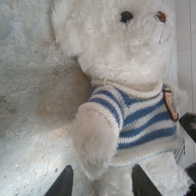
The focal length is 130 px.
Prompt: Tool tip moves 0.08 meters along its heading. Still short of the blue-and-white striped shirt @ <141, 115> afterwards? Answer yes or no.
Response: No.

Prompt: What is the lateral distance, with direction, from the gripper tips to the blue-and-white striped shirt @ <141, 115>? Measure in m. No need to be exact. Count right as positive.
Response: 0.04

